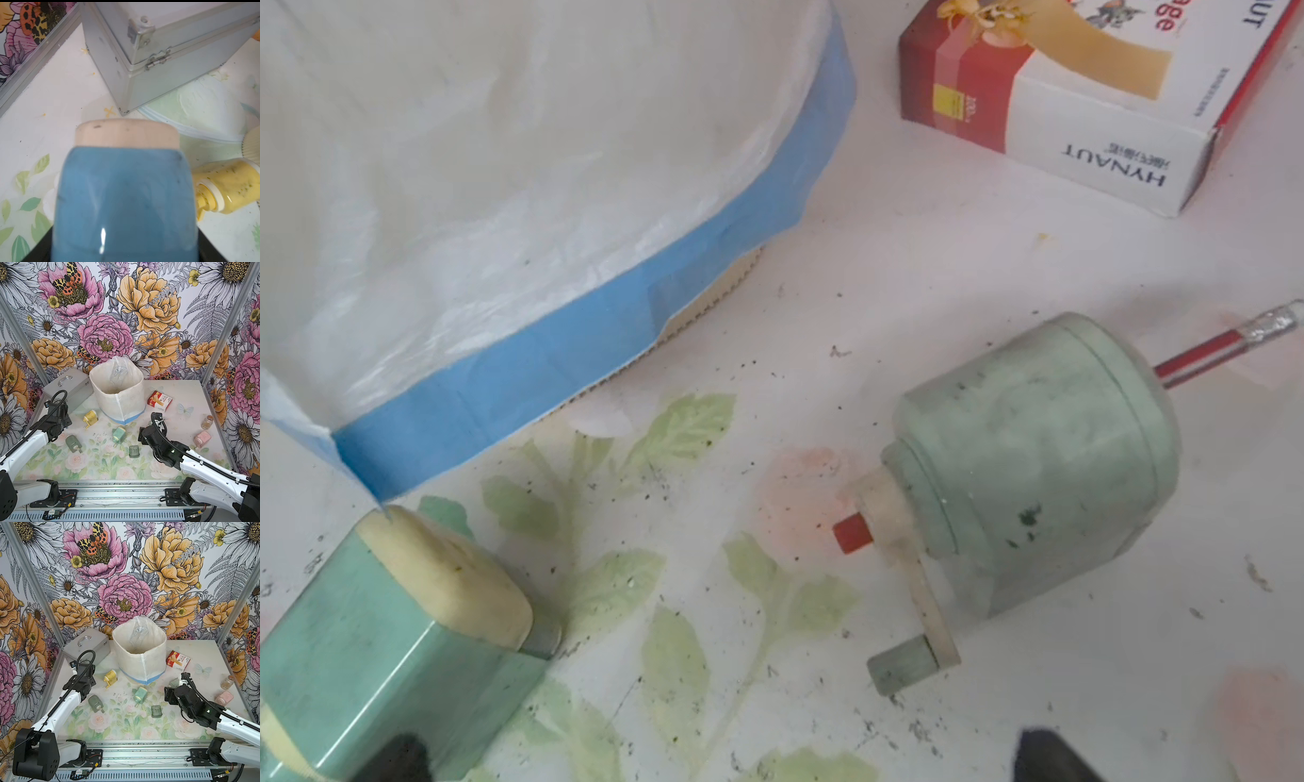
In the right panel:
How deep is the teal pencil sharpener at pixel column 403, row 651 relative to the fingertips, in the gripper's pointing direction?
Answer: 0.09 m
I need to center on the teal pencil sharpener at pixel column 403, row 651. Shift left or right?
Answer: left
